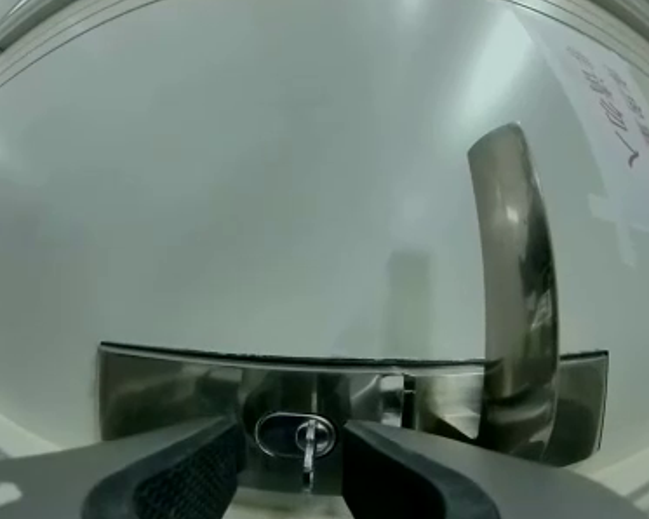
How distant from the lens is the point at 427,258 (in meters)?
0.140

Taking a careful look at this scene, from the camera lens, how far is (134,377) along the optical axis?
0.362ft

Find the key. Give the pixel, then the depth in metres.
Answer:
(308,448), 0.103 metres

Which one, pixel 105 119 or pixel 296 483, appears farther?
pixel 105 119

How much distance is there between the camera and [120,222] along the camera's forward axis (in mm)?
141

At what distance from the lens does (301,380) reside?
115 mm

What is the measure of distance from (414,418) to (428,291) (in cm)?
6.4

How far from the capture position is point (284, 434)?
0.105m

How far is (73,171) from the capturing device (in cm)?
15.4

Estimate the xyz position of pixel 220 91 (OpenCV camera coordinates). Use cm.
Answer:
(-7.4, -12.8, 17.3)

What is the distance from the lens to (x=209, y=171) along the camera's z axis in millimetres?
152

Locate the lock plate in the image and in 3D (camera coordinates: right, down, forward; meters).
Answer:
(171, 387), at (-0.077, 0.064, 0.110)

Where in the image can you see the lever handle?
[517, 274]

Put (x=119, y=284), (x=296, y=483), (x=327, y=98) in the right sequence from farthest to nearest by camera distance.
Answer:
1. (x=327, y=98)
2. (x=119, y=284)
3. (x=296, y=483)

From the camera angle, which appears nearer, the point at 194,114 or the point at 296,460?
the point at 296,460

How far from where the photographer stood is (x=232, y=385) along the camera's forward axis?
0.112m

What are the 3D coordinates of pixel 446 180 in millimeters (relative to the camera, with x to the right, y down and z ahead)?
(75, -49, 156)

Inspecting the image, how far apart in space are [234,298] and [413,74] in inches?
8.21

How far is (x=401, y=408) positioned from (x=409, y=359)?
0.96 inches

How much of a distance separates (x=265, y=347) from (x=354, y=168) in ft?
0.371
